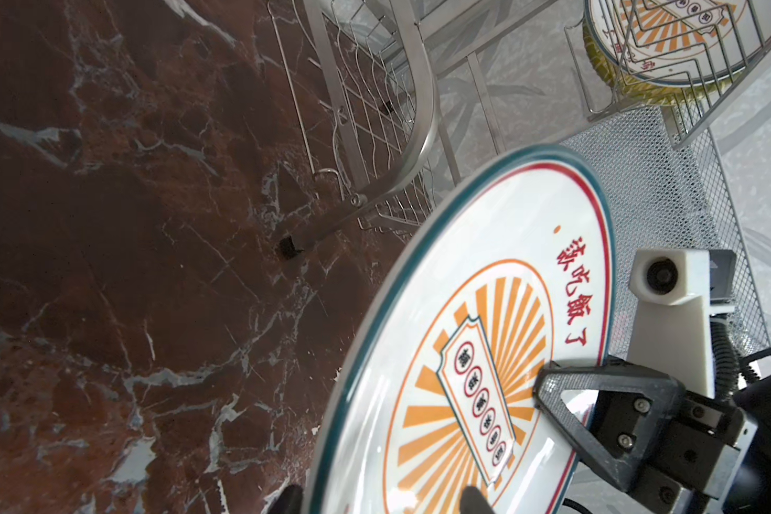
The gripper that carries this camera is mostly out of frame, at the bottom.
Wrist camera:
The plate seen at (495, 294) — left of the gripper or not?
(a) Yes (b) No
(b)

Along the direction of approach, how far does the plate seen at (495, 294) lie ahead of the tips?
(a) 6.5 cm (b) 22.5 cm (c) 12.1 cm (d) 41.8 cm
(a)

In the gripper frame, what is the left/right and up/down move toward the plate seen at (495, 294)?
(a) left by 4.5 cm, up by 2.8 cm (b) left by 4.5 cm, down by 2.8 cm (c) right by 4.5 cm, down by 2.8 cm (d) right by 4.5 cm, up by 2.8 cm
(d)

